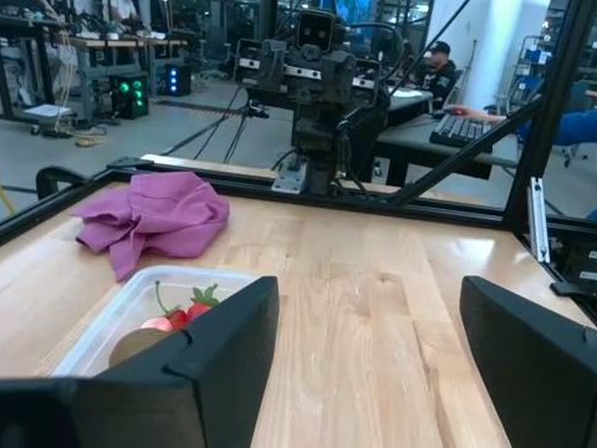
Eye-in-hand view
1. Depth to the surface at (158, 31), please. [centimetres]
Around 432.8cm.
2. checking depth order, the surface at (18, 194) or the surface at (494, 339) nearer the camera?
The surface at (494, 339).
3. If you stretched a string from the surface at (494, 339) straight to the surface at (102, 188), how long would it be, in centimetres?
Around 71.9cm.
